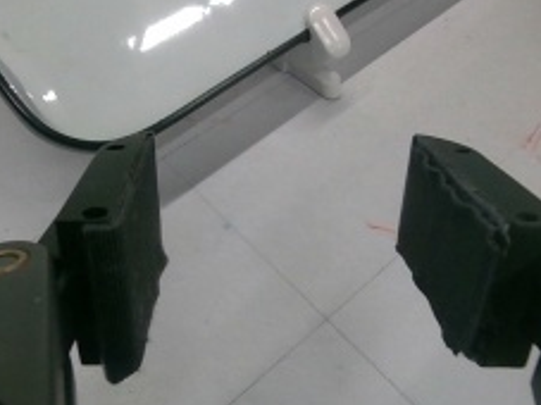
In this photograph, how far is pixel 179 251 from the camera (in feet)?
0.604

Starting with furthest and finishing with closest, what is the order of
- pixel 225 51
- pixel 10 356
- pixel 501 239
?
pixel 225 51
pixel 501 239
pixel 10 356

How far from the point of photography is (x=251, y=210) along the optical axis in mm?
195

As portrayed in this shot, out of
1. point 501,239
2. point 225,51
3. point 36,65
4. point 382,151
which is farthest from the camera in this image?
point 382,151

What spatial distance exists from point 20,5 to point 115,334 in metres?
0.125

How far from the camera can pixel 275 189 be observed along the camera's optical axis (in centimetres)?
20.1

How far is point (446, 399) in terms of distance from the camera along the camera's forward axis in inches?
6.11

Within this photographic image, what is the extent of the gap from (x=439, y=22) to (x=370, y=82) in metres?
0.058

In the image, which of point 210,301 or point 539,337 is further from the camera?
point 210,301

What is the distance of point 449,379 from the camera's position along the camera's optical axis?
0.158 m

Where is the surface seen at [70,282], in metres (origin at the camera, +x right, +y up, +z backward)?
(-0.032, -0.013, -0.081)

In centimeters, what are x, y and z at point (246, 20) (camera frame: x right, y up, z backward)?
(-0.9, 6.8, -19.5)

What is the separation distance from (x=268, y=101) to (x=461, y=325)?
6.15 inches

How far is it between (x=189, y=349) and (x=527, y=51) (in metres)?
0.209

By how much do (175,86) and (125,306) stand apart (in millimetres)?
115

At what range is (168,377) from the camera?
0.157 metres

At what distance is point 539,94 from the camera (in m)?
0.235

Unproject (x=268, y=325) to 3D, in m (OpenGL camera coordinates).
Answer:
(-0.001, -0.040, -0.168)

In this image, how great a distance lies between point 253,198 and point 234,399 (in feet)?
0.248

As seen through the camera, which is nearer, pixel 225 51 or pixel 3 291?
pixel 3 291

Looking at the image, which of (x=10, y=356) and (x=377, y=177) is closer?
(x=10, y=356)

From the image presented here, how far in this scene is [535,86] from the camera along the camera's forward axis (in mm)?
238

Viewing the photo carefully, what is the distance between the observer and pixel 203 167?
8.15 inches
